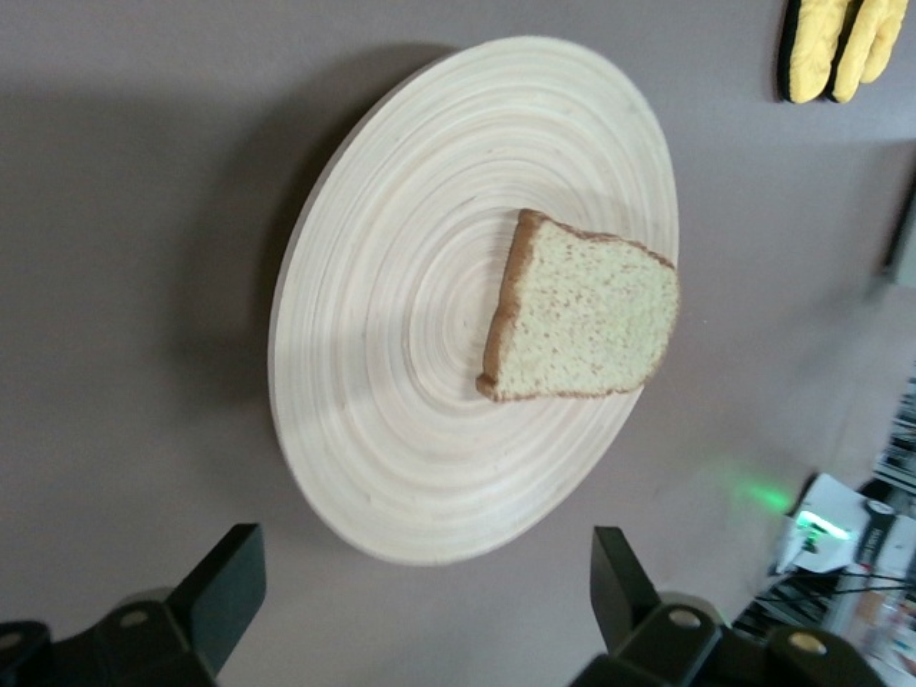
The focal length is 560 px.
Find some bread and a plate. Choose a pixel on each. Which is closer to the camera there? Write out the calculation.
Bread: at (587, 314), depth ≈ 36.0 cm
Plate: at (387, 358), depth ≈ 29.7 cm
Compare the depths: 29.7 < 36.0
Closer to the camera: plate
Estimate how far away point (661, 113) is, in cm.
41.5
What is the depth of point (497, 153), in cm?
29.5
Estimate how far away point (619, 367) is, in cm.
38.7
